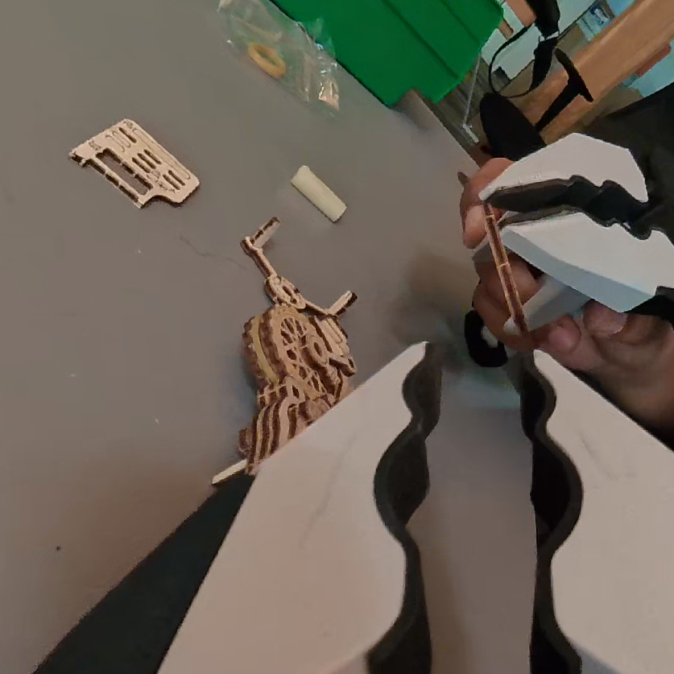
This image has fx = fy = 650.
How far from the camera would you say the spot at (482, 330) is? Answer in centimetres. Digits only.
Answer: 32.1
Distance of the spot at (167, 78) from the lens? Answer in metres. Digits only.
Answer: 0.290
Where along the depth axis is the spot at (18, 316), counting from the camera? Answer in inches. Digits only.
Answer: 6.8
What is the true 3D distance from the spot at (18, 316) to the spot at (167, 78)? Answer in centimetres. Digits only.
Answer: 15.1
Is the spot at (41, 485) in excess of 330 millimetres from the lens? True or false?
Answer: False
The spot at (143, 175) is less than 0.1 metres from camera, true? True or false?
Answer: False
